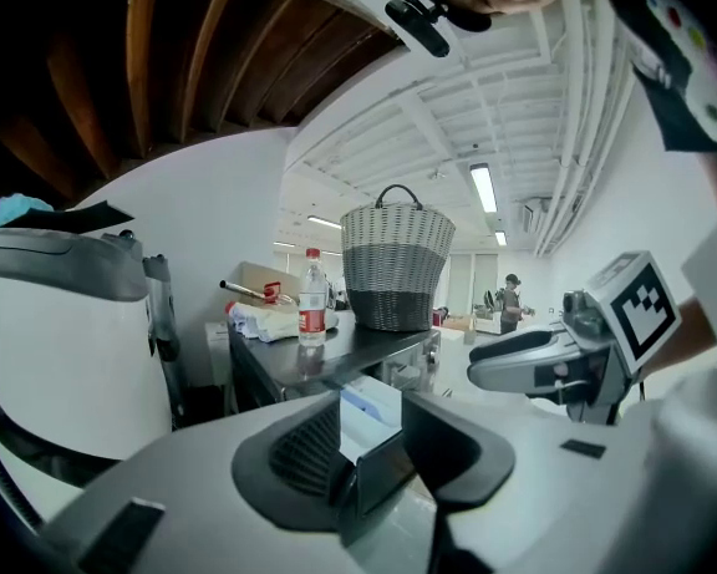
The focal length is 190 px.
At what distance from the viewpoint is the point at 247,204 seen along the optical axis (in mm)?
1416

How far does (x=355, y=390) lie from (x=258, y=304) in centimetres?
84.2

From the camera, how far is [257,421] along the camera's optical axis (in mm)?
68

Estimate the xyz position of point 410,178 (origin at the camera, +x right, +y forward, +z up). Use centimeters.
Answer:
(73.6, 248.6, 159.6)

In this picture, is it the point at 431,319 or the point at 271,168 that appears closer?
the point at 431,319

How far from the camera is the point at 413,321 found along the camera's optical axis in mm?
606

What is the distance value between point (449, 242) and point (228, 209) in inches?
62.78

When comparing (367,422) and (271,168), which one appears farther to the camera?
(271,168)

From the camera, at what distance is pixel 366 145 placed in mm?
1949

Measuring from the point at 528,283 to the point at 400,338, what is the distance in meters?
4.743

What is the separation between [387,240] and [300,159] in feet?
6.871

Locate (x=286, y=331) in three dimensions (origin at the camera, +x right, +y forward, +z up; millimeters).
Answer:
(-191, 474, -117)

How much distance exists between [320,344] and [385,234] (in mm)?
375

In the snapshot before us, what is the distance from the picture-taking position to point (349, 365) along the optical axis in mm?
332

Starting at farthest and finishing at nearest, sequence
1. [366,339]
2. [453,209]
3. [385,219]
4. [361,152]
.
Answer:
[453,209]
[361,152]
[385,219]
[366,339]

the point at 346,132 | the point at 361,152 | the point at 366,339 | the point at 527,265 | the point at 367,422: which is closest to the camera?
the point at 367,422

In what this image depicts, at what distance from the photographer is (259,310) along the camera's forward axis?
0.525m

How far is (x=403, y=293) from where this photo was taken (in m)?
0.595

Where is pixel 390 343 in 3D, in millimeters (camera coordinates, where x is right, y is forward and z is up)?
(84, 479, -149)

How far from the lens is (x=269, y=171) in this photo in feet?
4.969

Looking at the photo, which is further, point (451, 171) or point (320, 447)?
point (451, 171)

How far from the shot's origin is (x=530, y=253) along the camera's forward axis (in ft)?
11.168

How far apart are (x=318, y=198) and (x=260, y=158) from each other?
210.6 centimetres
